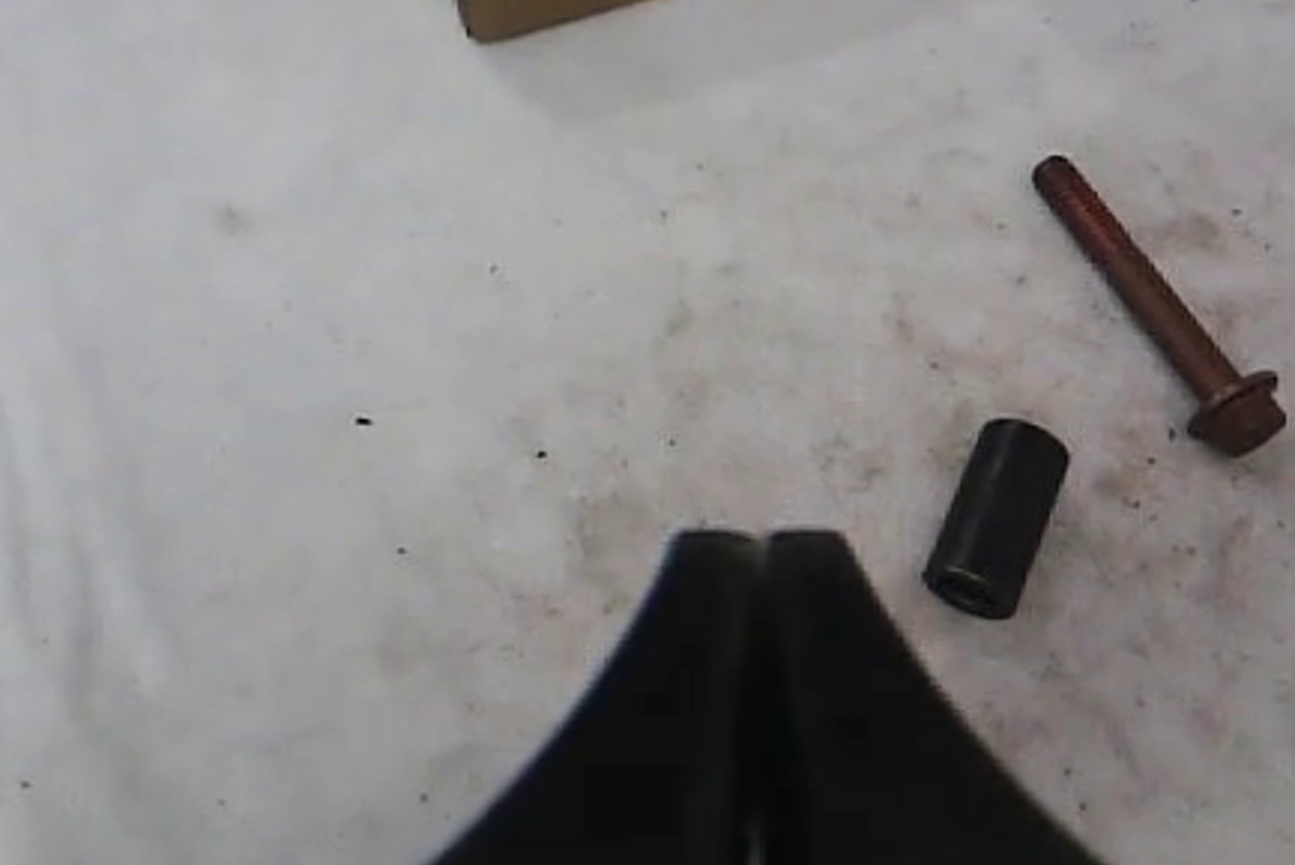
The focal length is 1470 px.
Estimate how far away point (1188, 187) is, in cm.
33.2
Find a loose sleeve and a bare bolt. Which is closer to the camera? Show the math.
Loose sleeve: pixel (994, 519), depth: about 26.9 cm
Bare bolt: pixel (1152, 306), depth: about 30.5 cm
Comparison: 26.9 < 30.5
Closer to the camera: loose sleeve
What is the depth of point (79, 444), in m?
0.279
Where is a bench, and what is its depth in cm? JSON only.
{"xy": [222, 468], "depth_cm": 27.9}
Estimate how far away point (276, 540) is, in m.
0.272
